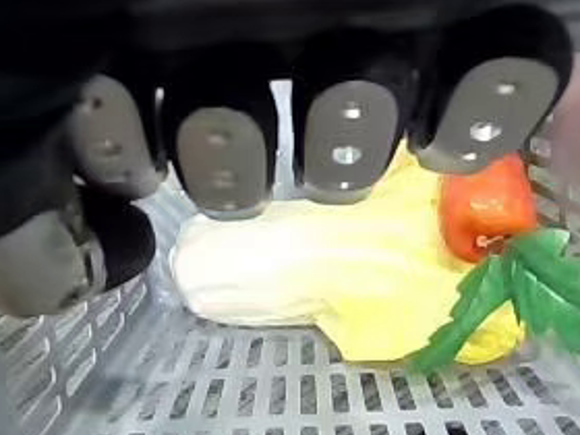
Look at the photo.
Operator: Based on this photo, what's the distance between the point at <369, 427> and the point at <353, 106>? (in mm)
Robot: 238 mm.
Operator: Compare the point at <291, 423> with the point at <436, 23>: which one is closer to the camera?
Robot: The point at <436, 23>.
Operator: What's the camera depth reading for the point at <543, 425>? (in mm)
Robot: 280 mm.
Operator: Pick the farther one: the point at <353, 106> or the point at <369, 427>.
Robot: The point at <369, 427>.
Operator: What distance is there between the point at <473, 75> and the point at <436, 23>? (in mm)
Robot: 8 mm.
